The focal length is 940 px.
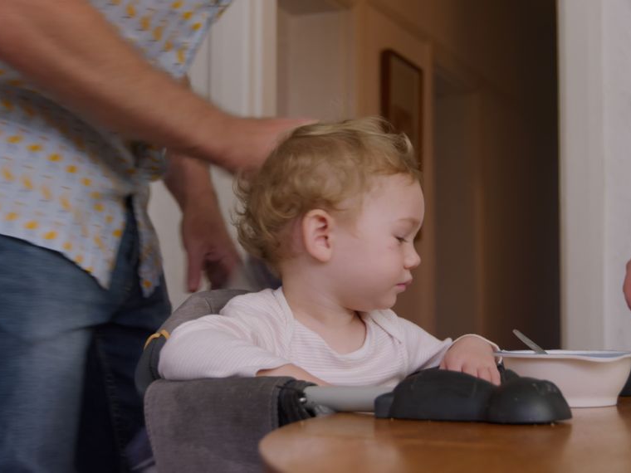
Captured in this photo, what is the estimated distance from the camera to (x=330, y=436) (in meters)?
0.64

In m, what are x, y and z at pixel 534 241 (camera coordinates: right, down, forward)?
(1.51, 0.03, 6.41)

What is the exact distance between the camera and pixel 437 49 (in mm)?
4860

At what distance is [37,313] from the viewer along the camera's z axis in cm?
106

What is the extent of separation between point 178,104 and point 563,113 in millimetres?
1606

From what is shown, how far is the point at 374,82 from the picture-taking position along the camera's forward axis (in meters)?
4.20

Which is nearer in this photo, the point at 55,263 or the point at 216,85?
the point at 55,263

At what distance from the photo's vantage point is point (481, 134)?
17.5 ft

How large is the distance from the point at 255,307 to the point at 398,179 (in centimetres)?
26

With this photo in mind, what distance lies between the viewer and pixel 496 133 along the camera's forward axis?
5.61 m

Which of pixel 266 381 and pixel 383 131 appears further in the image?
pixel 383 131

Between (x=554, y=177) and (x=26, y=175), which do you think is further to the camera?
(x=554, y=177)

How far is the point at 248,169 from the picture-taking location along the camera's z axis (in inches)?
45.1

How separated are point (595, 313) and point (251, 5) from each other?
1.22 meters

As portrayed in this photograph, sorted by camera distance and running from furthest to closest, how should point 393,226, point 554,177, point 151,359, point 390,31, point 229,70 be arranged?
point 554,177
point 390,31
point 229,70
point 393,226
point 151,359

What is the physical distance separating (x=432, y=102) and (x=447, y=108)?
0.64m

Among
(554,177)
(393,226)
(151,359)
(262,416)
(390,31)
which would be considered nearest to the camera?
(262,416)

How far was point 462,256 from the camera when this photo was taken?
5380 mm

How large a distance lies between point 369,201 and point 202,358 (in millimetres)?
370

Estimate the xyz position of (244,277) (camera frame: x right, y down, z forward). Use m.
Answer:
(-0.10, 0.06, 1.38)

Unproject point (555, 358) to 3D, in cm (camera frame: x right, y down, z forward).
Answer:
(22, 11, 86)

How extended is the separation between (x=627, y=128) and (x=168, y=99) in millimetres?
1614

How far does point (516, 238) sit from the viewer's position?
19.9 feet
